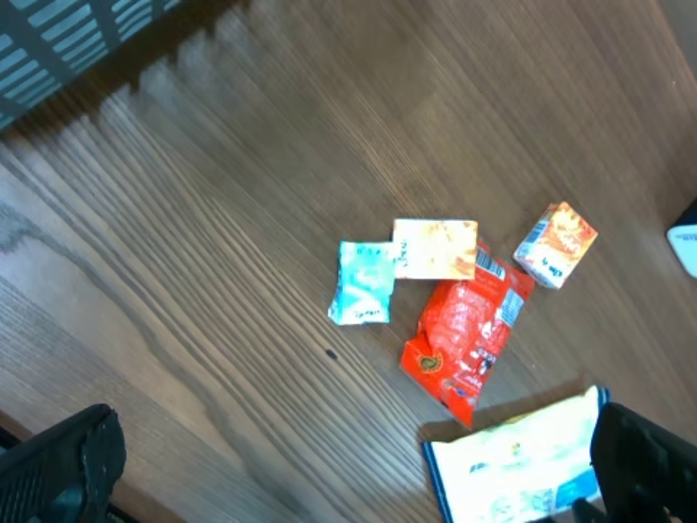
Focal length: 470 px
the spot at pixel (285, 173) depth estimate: 15.8 in
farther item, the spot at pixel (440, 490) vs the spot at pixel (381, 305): the spot at pixel (440, 490)
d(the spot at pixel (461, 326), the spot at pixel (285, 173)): 8.1 in
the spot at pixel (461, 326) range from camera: 16.8 in
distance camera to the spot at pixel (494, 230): 18.6 in
